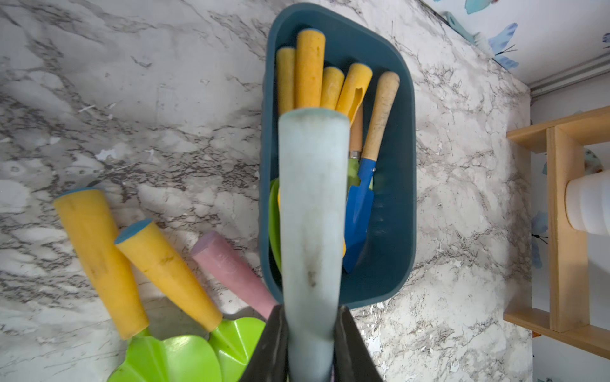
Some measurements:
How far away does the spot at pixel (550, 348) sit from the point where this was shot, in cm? 49.5cm.
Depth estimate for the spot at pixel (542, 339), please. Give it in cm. 50.7cm.
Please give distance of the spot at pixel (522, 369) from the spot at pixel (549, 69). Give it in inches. 24.7in.
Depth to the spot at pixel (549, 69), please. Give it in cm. 49.2cm.
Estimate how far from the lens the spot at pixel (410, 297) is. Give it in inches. 12.3in.
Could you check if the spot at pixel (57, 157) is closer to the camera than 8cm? No.
